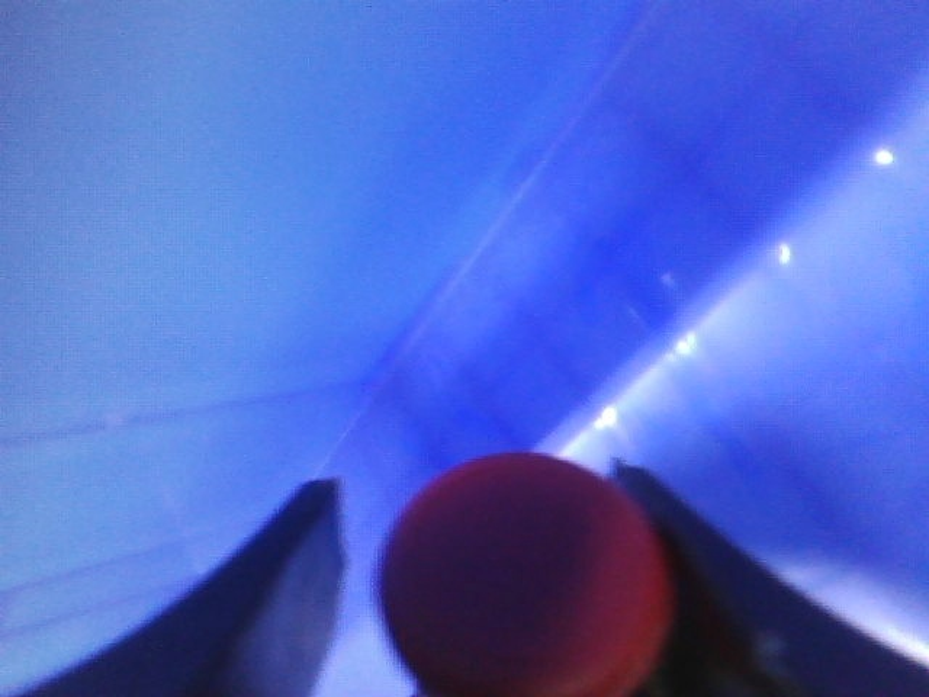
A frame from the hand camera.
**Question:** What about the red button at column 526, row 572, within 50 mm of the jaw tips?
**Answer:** yes

